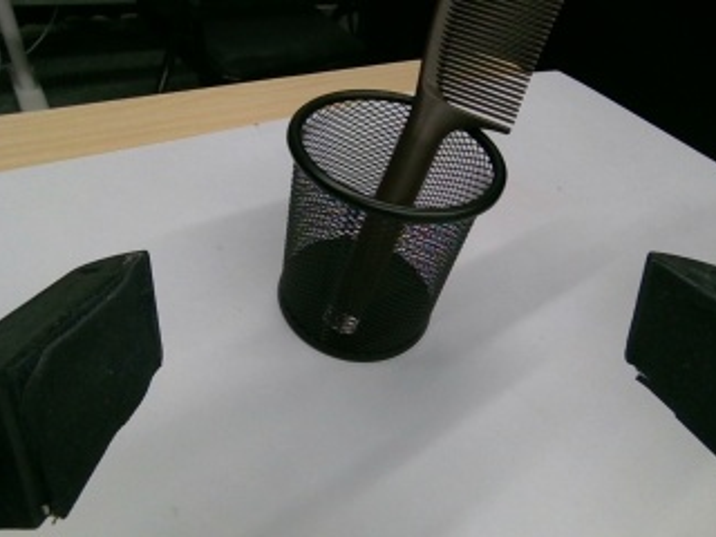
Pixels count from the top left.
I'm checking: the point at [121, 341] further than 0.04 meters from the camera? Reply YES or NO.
YES
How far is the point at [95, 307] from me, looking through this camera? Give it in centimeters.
7.4 centimeters
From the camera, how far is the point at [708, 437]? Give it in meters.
0.075 meters
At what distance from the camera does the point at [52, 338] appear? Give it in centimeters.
6.5 centimeters
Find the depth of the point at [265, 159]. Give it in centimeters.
34.0 centimeters
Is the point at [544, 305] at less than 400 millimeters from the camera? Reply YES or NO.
YES
